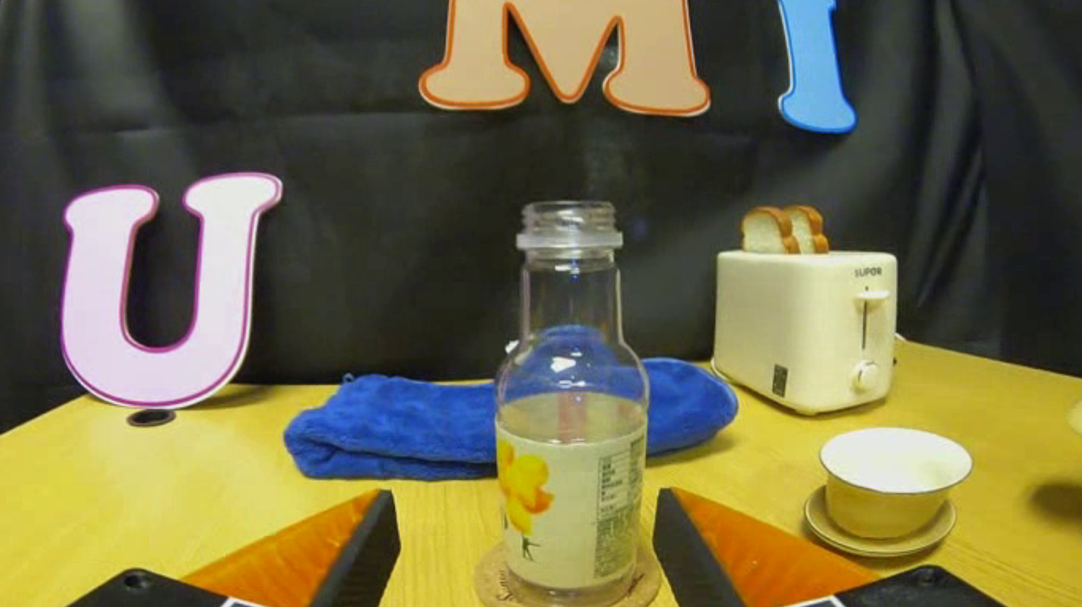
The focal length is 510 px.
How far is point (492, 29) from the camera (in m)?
0.51
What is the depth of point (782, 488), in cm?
28.1
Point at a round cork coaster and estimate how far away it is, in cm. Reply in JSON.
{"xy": [491, 584], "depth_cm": 20.2}
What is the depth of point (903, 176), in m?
0.62
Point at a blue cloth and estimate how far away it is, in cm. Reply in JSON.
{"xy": [399, 430], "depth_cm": 34.6}
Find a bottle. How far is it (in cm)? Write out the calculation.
Location: (568, 382)
Edge pixels: (497, 407), (646, 407)
Size in pixels = 646 - 497 = 149 px
True size: about 5.3 cm
Depth = focal length * true size / size in pixels = 510 * 5.3 / 149 = 18.1 cm
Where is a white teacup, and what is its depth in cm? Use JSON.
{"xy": [900, 469], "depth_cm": 20.0}
